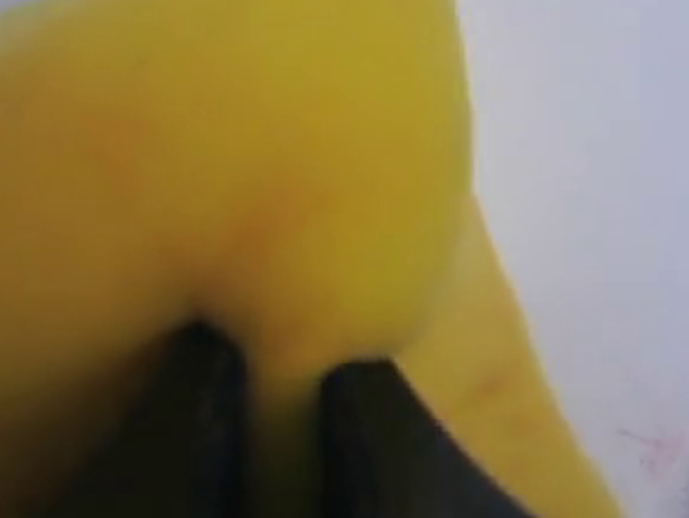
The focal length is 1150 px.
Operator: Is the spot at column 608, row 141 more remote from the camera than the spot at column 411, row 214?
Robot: yes
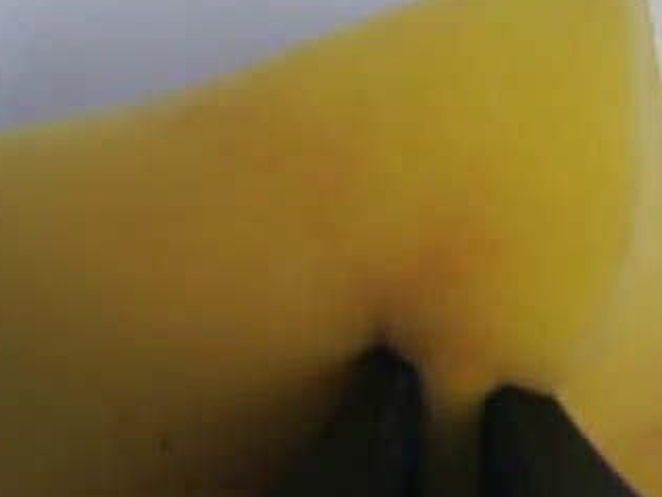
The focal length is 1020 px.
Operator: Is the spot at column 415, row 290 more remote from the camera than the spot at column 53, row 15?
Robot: no
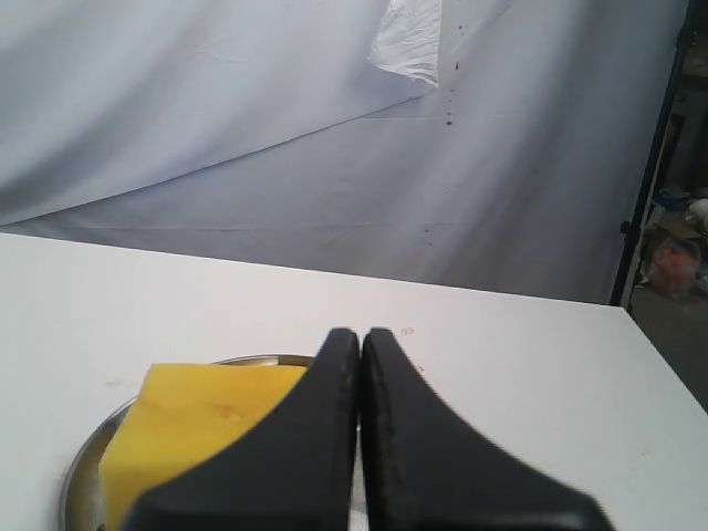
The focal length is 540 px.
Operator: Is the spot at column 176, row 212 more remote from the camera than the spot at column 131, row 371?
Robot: yes
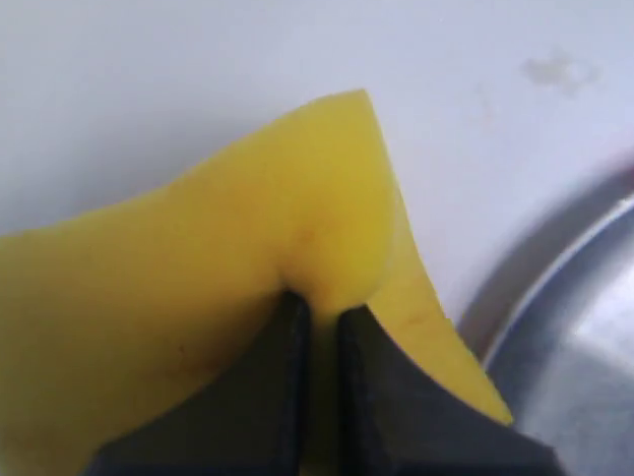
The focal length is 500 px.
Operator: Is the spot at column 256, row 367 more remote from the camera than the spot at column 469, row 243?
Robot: no
